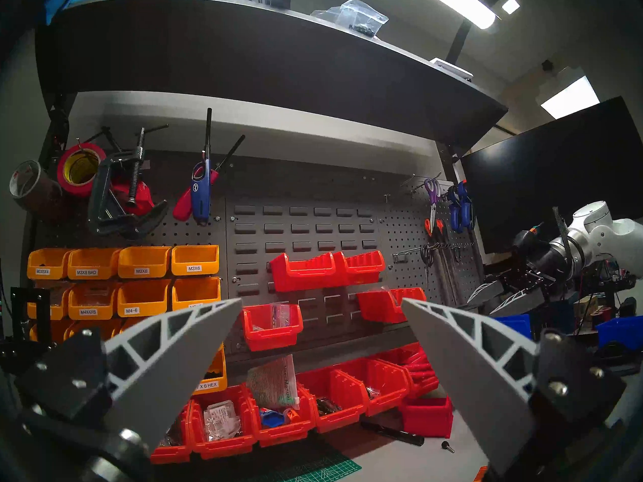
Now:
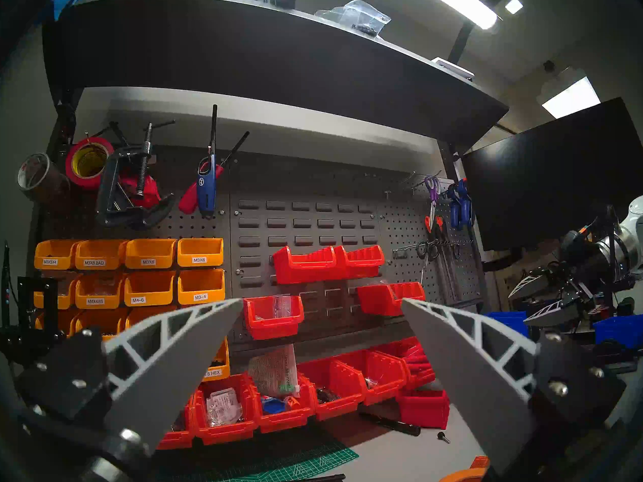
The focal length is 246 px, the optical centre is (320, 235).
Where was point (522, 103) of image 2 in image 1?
[521, 104]
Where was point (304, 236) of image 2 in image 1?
[302, 242]
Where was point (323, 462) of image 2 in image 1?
[324, 474]
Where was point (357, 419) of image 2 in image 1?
[359, 429]
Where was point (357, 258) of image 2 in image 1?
[357, 264]
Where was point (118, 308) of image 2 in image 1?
[111, 319]
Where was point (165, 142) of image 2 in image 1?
[159, 147]
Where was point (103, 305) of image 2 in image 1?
[97, 316]
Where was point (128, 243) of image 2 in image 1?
[121, 251]
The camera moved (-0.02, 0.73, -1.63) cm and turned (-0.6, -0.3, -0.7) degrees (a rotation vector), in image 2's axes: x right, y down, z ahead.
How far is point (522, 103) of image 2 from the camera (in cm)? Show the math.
Match in image 1: (521, 104)
Lens distortion: too large to triangulate
Depth by eye ≈ 154.0 cm
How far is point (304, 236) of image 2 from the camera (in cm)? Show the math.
Match in image 1: (302, 242)
Lens distortion: small
Without the rotation = (302, 242) rotated by (0.6, 0.3, 0.7) degrees = (303, 239)
Disparity in y = 239 - 236 = 3 px, too small to triangulate
Depth by eye ≈ 68.6 cm
